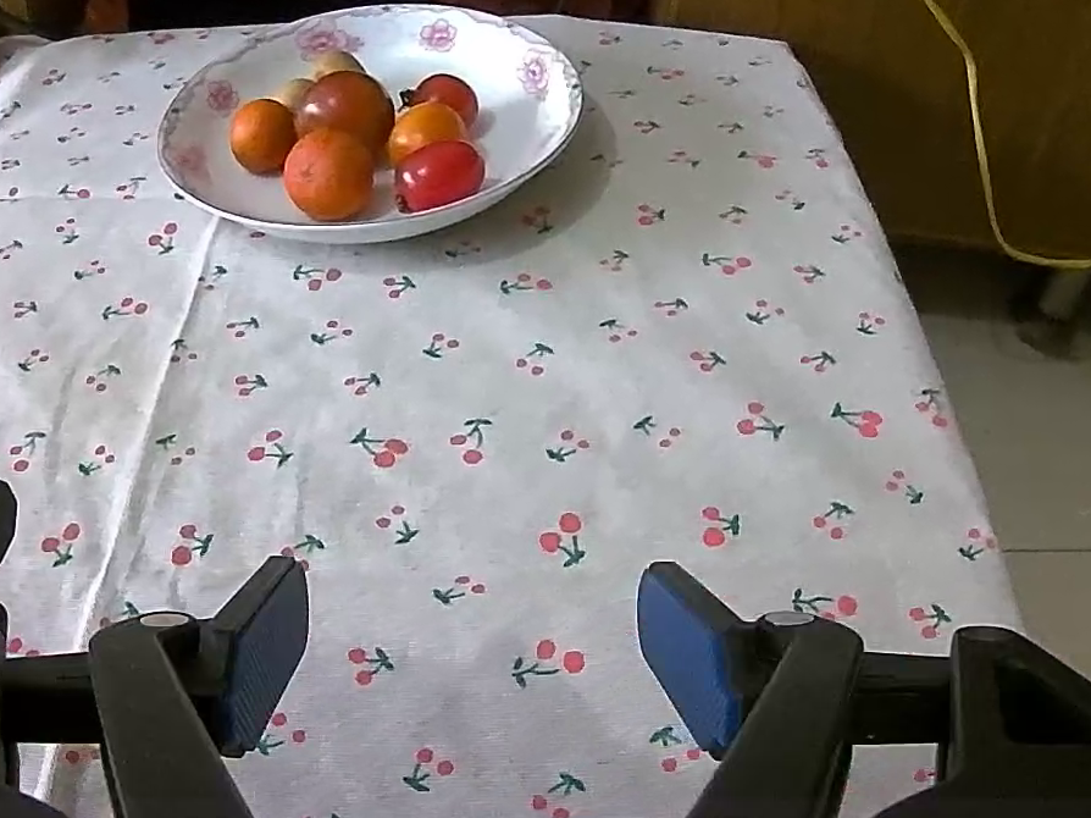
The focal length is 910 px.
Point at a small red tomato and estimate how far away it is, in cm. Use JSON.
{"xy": [439, 173], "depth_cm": 33.6}
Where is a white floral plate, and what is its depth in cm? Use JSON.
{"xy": [520, 75], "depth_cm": 40.7}
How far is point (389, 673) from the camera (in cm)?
23.4
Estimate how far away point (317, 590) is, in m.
0.253
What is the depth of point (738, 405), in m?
0.292
